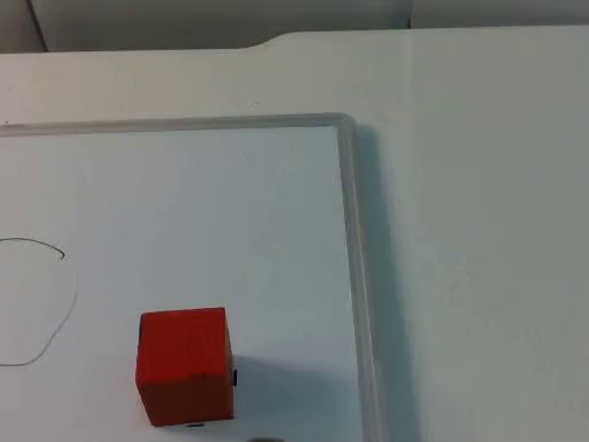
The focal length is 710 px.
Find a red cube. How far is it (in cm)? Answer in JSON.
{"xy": [186, 366], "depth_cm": 38.5}
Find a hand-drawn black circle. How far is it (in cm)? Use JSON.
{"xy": [5, 304], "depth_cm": 48.9}
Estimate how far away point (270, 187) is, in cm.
56.6
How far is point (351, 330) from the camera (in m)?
0.469
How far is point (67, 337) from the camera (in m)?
0.470
